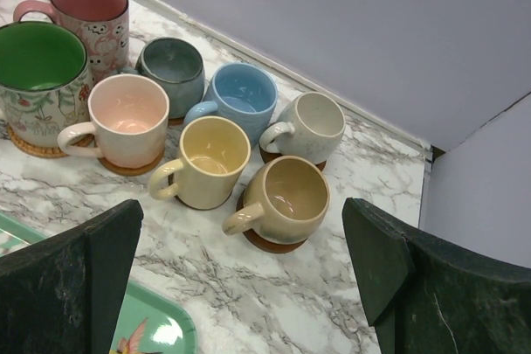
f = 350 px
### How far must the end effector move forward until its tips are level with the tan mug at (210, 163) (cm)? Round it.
22

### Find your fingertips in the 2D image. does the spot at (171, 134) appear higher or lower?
Higher

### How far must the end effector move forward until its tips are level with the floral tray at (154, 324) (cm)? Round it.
2

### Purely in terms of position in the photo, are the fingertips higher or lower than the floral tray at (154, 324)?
Higher

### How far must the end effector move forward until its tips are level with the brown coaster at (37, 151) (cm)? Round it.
20

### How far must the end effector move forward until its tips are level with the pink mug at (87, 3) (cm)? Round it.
36

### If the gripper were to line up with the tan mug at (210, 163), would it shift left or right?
left

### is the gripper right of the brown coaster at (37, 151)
Yes

